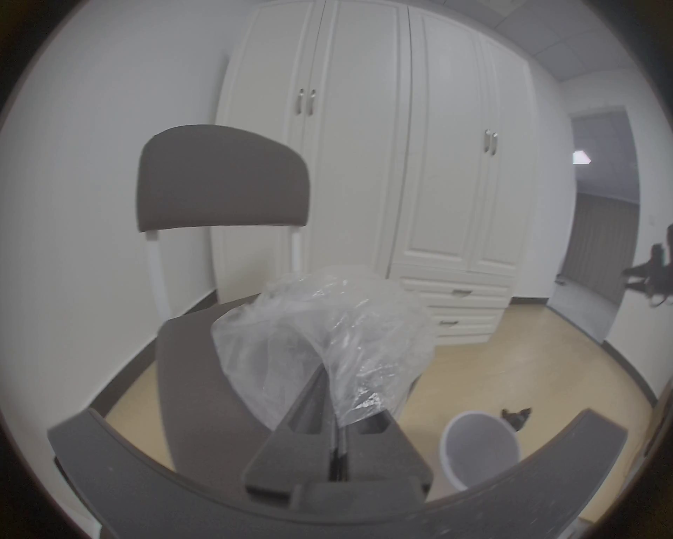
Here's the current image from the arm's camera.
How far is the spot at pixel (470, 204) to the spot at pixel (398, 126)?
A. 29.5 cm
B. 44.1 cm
B
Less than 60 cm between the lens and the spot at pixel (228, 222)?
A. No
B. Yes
B
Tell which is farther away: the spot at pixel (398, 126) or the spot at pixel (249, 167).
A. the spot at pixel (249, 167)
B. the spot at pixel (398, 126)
B
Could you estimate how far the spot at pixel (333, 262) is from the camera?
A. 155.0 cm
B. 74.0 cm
B
